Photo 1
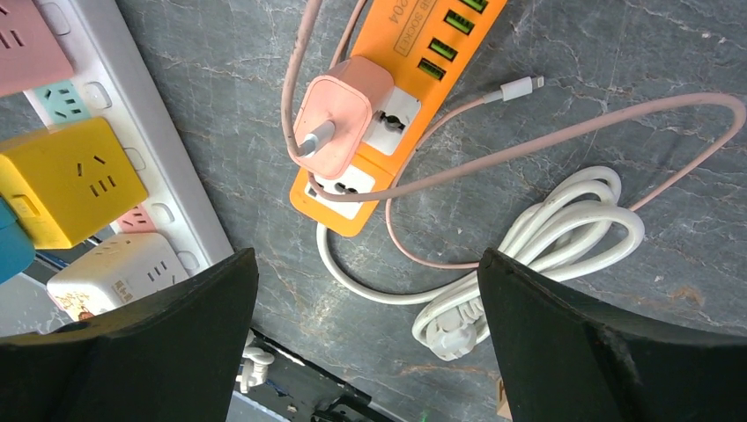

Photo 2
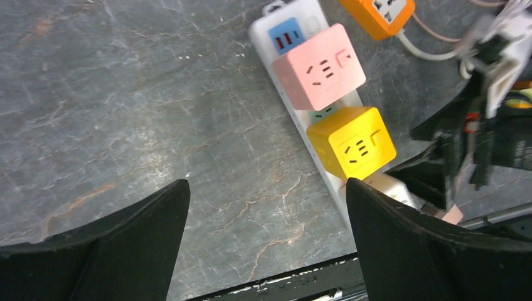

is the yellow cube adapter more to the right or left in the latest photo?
right
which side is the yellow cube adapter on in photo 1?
left
